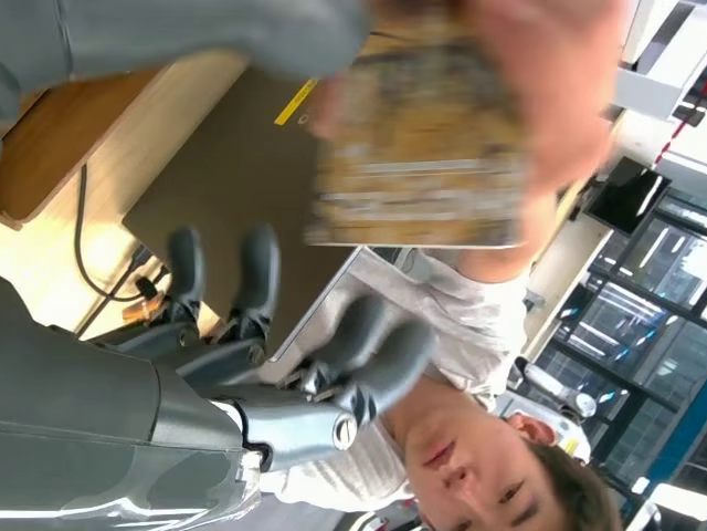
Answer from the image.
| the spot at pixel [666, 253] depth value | 15.3 feet |
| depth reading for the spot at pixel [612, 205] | 10.0 feet |
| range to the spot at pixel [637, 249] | 15.6 feet |
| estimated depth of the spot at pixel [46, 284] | 1.3 feet |
